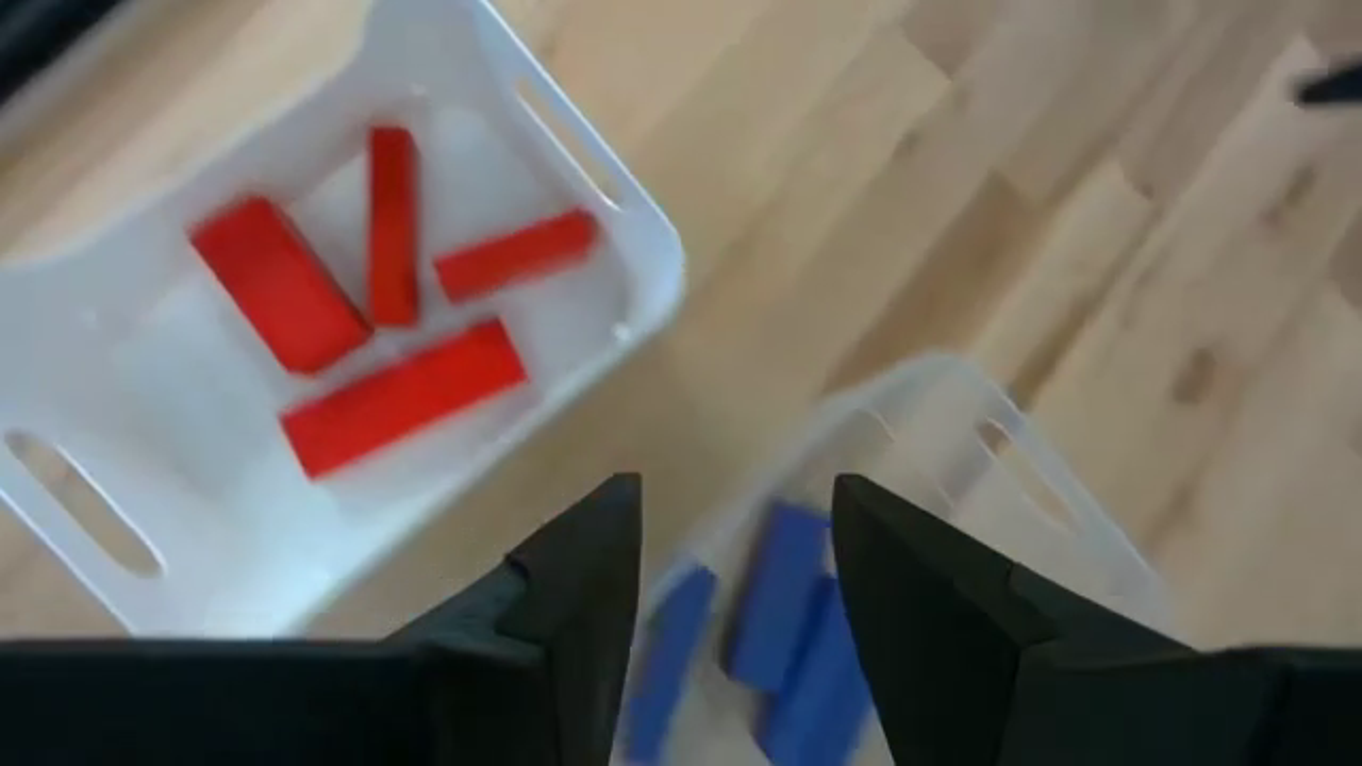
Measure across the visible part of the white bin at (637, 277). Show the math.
Actual span ≈ 16.4 cm
Edges: (187, 179), (448, 496)
Apparent span = √((448 - 187)² + (496 - 179)²) = 411 px
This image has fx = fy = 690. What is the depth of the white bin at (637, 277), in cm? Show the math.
Depth = focal length × actual span / apparent span = 690 × 16.4 / 411 = 27.5 cm
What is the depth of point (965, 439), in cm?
32.9
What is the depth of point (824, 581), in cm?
29.7
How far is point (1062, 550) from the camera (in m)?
0.335
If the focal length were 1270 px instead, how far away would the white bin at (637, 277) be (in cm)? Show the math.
Depth = focal length × actual span / apparent span = 1270 × 16.4 / 411 = 50.7 cm
